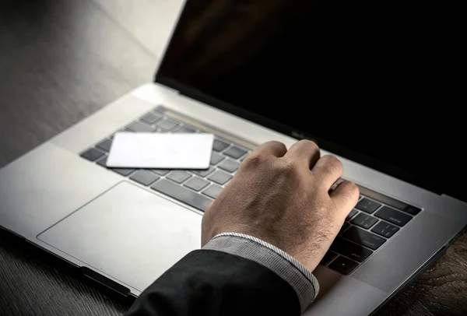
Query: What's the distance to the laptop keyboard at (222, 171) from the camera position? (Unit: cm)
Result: 82.2 cm.
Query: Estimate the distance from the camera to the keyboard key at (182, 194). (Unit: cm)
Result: 79.3 cm, roughly.
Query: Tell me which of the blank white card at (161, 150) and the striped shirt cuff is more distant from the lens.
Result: Looks like the blank white card.
